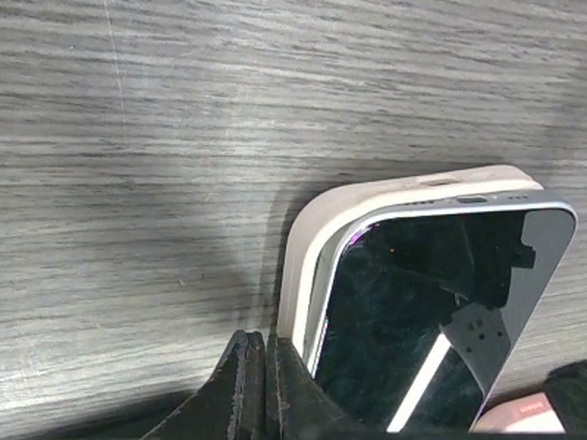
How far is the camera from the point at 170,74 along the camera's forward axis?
10.8cm

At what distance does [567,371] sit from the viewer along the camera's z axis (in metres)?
0.158

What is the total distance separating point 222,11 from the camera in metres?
0.106

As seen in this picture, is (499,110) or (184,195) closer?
(184,195)

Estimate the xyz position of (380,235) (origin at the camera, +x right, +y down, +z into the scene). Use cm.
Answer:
(2.0, 0.4, 13.4)

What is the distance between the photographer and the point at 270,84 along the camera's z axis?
11.8 cm

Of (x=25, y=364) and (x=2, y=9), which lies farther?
(x=25, y=364)

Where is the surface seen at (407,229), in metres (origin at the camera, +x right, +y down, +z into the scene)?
(0.027, 0.002, 0.137)

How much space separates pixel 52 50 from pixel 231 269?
2.51 inches

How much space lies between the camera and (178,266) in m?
0.132

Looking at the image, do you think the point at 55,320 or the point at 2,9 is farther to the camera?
the point at 55,320

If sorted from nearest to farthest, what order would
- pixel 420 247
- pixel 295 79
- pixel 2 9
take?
pixel 2 9 → pixel 295 79 → pixel 420 247

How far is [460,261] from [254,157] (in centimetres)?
6.1

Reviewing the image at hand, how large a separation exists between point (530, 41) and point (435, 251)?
0.177 ft

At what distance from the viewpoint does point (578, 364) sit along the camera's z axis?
0.160m

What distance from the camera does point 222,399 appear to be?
0.091 meters

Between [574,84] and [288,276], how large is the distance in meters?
0.091

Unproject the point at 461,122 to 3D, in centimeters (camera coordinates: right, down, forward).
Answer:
(4.1, -2.4, 14.6)

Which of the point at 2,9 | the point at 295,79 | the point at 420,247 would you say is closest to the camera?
the point at 2,9

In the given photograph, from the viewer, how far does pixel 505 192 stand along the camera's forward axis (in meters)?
0.150

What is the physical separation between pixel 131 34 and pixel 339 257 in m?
0.064

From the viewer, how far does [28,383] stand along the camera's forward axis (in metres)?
0.132
